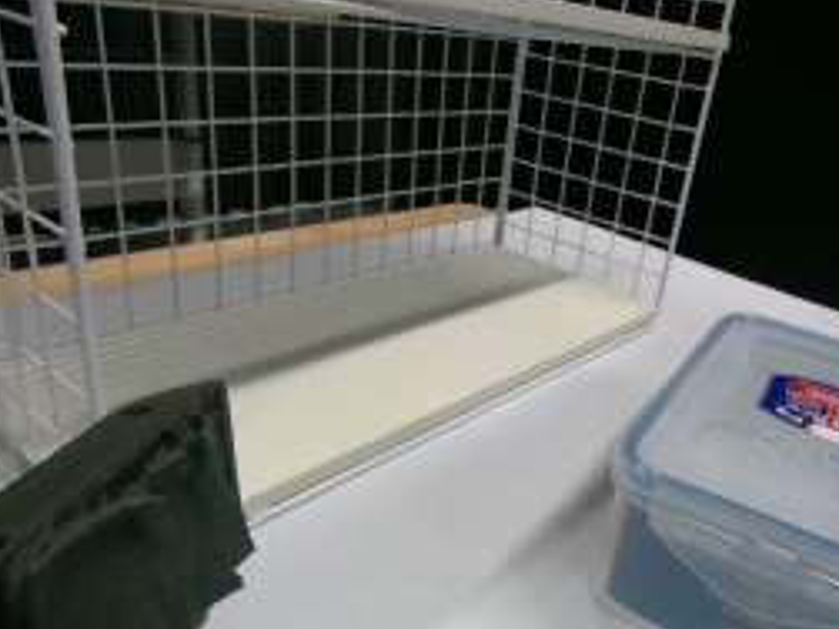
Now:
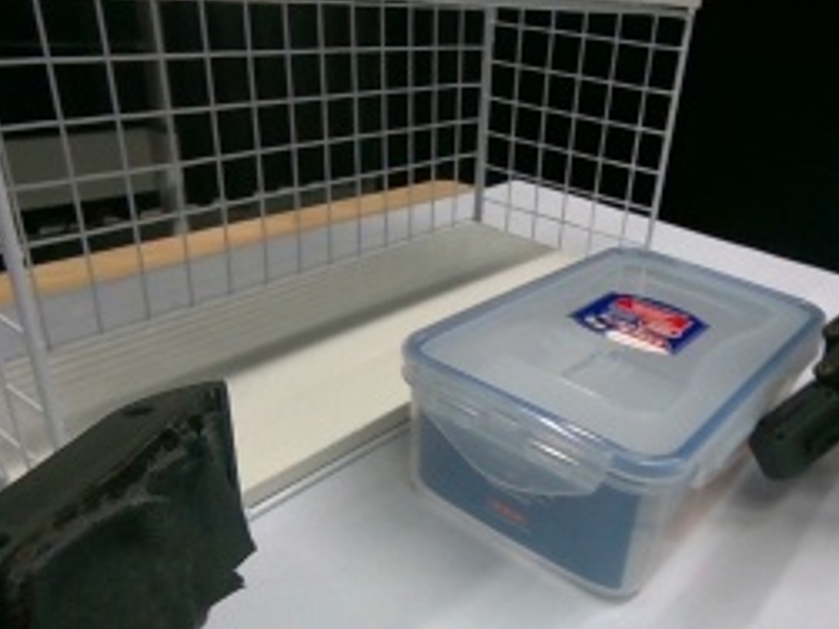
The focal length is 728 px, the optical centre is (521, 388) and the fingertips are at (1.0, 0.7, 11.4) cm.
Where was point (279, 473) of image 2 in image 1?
[300, 474]
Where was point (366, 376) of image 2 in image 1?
[388, 387]
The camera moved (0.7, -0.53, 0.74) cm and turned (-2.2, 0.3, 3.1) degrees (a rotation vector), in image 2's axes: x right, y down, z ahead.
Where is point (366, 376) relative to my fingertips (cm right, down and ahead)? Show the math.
In image 1: (388, 387)
Lens distortion: small
With the camera's turn undone = (388, 387) rotated by (2.2, -0.3, -3.1) degrees = (383, 366)
Shift in x = 383 − 366 = 17 px
Pixels from centre = 383 − 521 = -138 px
Depth = (focal length × move right − pixels from centre × move ahead) / shift = (728 × 0.7 − (-138) × 0.74) / 17 = (509.6 − (-102.12)) / 17 = 611.72 / 17 = 36.0 cm
Right of the camera = (x − centre x) × depth / focal length = (366 − 521) × 36.0 / 728 = -7.7 cm
Down from the camera = (y − centre y) × depth / focal length = (376 − 388) × 36.0 / 728 = -0.6 cm
Offset = (right, down, depth) − fingertips = (-7.7, -0.6, 36.0) − (1.0, 0.7, 11.4) = (-8.7, -1.3, 24.6) cm
Would the fingertips close on that exact spot? no
